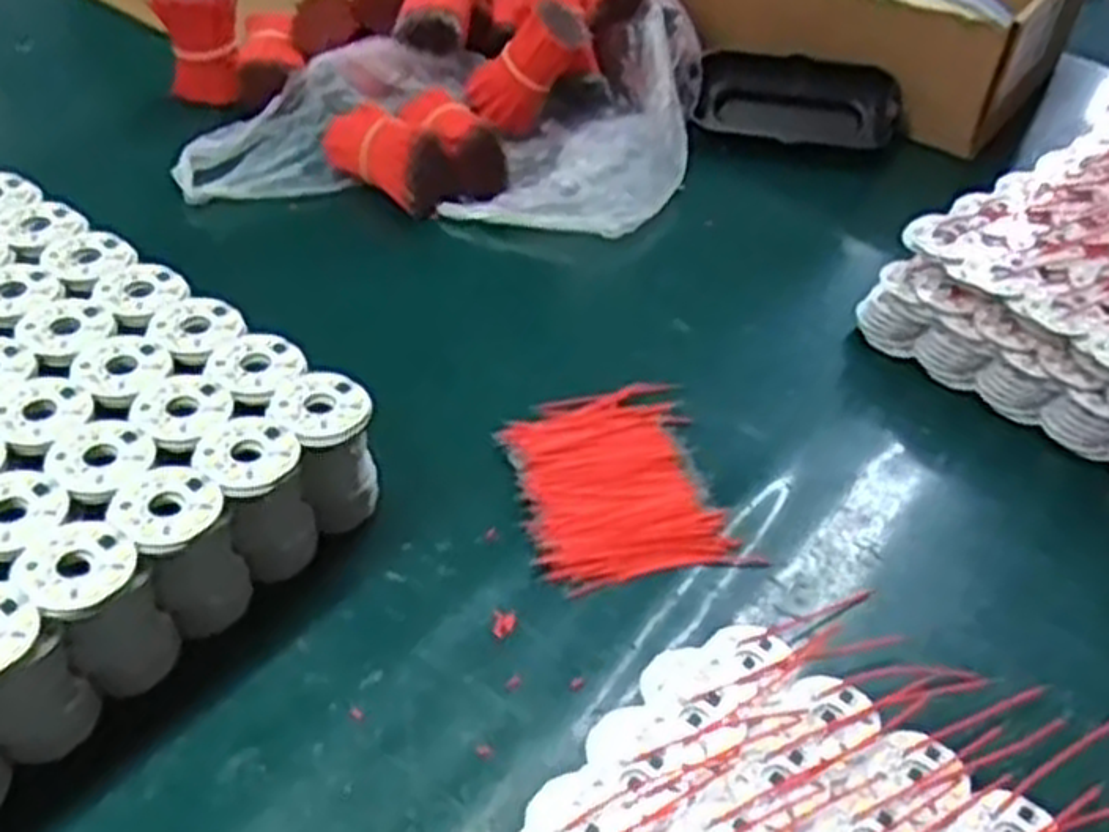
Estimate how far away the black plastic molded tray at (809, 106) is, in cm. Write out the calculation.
Endpoints: (701, 87), (899, 119)
Physical size ≈ 11.6 cm
Size in the image = √((899 - 701)² + (119 - 87)²) = 201 px
Focal length ≈ 1140 px
Distance from the camera = focal length · physical size / size in the image = 1140 · 11.6 / 201 = 65.8 cm
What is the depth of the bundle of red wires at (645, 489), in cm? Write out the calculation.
Endpoints: (597, 394), (654, 574)
Physical size ≈ 7.4 cm
Size in the image = √((654 - 597)² + (574 - 394)²) = 189 px
Distance from the camera = focal length · physical size / size in the image = 1140 · 7.4 / 189 = 44.6 cm
